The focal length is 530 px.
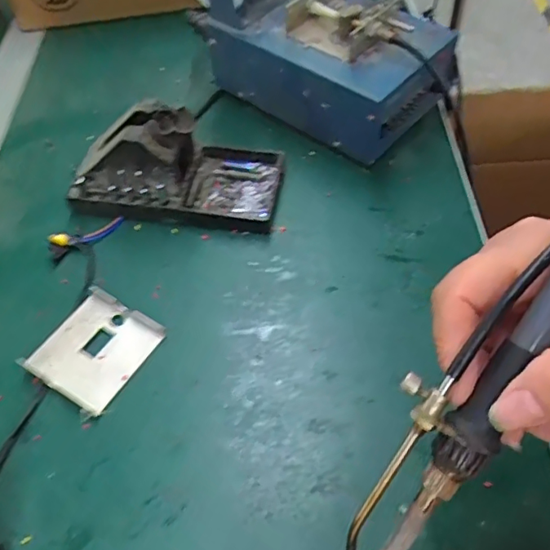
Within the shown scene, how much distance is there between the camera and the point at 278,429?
32.2cm

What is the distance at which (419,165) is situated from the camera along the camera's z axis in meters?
0.452

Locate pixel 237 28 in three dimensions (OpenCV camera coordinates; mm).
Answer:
(-33, -214, 460)

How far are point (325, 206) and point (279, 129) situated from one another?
0.110 meters

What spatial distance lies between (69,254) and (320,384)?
0.710 ft

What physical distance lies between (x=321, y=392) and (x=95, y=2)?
508 millimetres

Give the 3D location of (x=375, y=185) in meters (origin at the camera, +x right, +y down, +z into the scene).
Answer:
(0.084, -0.074, 0.440)

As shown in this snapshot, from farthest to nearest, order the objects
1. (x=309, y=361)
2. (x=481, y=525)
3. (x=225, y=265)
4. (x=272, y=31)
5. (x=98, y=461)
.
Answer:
(x=272, y=31) > (x=225, y=265) > (x=309, y=361) > (x=98, y=461) > (x=481, y=525)

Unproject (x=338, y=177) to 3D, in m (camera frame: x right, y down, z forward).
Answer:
(0.053, -0.081, 0.442)

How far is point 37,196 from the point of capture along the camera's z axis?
44.3cm

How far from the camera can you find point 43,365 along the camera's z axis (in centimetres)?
34.1

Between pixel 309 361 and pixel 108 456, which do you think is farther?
pixel 309 361

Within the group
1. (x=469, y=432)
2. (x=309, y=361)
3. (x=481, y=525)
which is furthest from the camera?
(x=309, y=361)

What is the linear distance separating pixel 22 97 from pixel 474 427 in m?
0.523

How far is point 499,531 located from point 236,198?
28.8 centimetres

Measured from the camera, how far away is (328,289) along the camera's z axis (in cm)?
37.5

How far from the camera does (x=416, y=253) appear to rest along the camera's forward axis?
1.290ft

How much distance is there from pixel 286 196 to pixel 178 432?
0.655ft

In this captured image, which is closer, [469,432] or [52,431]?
[469,432]

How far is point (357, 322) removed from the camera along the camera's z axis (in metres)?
0.359

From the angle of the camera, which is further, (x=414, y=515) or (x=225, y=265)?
(x=225, y=265)

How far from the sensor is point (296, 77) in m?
0.436

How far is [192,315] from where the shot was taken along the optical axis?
0.372 m
